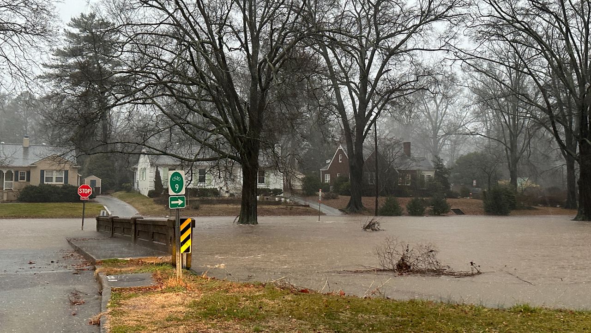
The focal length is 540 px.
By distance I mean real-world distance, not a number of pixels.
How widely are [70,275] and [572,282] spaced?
10.8 m

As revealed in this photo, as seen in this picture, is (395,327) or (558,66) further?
(558,66)

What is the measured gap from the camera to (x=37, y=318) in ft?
24.9

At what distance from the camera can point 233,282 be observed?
1014 cm

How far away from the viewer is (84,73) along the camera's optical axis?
22516 mm

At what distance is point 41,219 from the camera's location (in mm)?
38188

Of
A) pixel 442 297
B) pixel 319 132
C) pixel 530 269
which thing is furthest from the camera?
pixel 319 132

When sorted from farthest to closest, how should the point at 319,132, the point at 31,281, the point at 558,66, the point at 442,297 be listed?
the point at 319,132, the point at 558,66, the point at 31,281, the point at 442,297

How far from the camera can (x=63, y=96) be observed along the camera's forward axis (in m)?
22.5

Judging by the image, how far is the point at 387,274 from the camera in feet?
39.4

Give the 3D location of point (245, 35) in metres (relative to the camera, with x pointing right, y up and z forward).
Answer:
(-2.56, 6.76, 27.80)

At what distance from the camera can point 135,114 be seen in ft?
103

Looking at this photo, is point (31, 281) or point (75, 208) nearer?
point (31, 281)

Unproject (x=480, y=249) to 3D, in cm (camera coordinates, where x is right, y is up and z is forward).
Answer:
(639, -286, 1864)

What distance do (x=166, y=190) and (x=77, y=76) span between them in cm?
2417

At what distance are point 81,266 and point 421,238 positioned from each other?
14.5m

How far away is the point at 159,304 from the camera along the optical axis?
7.76 meters

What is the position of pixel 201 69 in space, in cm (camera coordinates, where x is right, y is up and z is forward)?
(-466, 476, 2661)

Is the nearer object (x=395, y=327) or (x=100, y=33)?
(x=395, y=327)

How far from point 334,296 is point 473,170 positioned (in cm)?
6690

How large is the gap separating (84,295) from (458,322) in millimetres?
6438

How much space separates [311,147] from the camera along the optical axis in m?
74.6

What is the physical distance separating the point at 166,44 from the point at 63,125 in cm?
629
